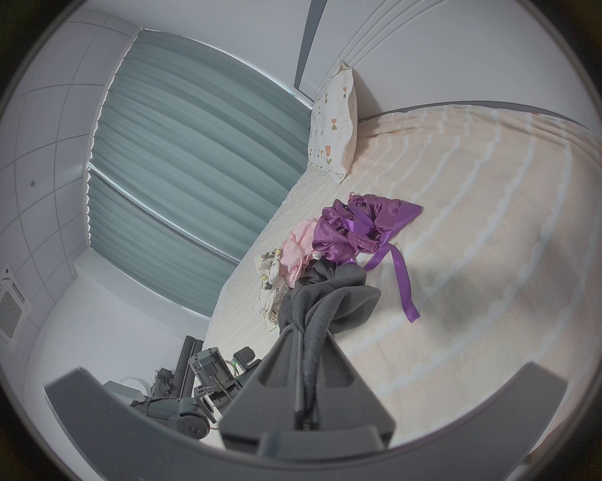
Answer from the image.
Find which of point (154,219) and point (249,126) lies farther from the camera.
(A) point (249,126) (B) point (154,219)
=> (B) point (154,219)
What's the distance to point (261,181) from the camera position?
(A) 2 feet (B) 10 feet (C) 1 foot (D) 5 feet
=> (D) 5 feet
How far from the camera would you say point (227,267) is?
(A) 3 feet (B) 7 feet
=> (B) 7 feet
